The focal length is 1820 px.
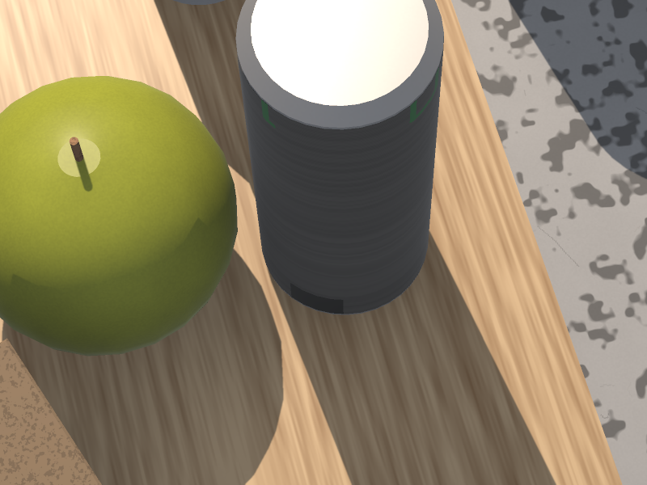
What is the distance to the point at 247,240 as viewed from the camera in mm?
583

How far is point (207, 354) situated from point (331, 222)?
8.4 cm

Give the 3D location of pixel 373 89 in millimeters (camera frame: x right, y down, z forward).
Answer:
(12, -38, 452)

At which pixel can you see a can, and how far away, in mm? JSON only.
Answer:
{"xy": [342, 143], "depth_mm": 460}

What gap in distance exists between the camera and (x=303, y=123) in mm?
454

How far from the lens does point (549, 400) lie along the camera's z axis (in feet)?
1.835

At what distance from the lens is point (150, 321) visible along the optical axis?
523mm

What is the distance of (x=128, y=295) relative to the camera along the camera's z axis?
513 mm

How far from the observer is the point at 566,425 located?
556 millimetres

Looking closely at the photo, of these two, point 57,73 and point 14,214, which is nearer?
point 14,214

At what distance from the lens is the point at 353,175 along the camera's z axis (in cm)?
47.8

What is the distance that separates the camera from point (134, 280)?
51.1 centimetres

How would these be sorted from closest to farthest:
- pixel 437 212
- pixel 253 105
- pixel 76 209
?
pixel 253 105
pixel 76 209
pixel 437 212

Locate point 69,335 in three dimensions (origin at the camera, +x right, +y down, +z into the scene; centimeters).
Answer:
(-7.3, 2.7, 52.2)

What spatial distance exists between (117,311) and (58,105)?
0.062 metres

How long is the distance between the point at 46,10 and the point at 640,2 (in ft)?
0.661

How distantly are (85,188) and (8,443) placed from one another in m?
0.074

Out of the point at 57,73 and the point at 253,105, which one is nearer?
the point at 253,105
